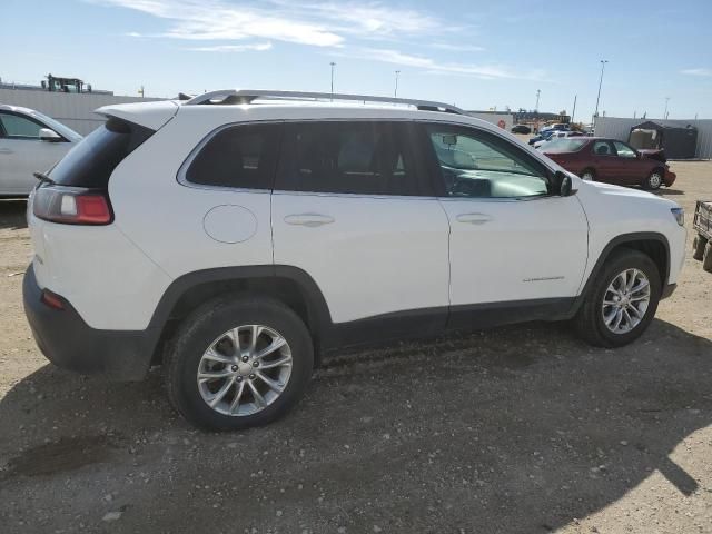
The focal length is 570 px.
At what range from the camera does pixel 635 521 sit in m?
2.62

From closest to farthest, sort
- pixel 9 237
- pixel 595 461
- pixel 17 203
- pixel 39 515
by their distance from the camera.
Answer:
pixel 39 515 → pixel 595 461 → pixel 9 237 → pixel 17 203

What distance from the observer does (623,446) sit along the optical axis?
318 centimetres

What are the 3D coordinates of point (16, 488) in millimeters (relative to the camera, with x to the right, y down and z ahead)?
(-1609, 1051, 2695)

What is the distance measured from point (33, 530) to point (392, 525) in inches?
60.8

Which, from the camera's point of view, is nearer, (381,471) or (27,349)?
(381,471)

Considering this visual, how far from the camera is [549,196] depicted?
389cm

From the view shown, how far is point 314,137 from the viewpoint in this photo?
3223 millimetres

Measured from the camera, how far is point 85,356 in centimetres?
285

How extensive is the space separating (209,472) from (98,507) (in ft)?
1.71

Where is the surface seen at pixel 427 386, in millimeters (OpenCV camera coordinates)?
(478, 797, 3793)

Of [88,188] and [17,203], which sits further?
[17,203]

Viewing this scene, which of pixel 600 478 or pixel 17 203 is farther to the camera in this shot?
pixel 17 203

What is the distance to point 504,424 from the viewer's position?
337cm

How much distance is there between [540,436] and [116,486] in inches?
89.2

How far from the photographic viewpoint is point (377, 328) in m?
3.46

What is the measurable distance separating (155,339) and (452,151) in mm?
2259

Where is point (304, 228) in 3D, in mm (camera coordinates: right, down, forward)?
(-279, -207, 3066)

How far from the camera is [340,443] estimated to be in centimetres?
315

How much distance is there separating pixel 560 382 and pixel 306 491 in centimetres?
205

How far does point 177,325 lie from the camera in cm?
315

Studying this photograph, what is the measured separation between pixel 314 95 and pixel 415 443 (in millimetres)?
2198

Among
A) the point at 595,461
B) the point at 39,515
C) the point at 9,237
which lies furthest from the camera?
the point at 9,237
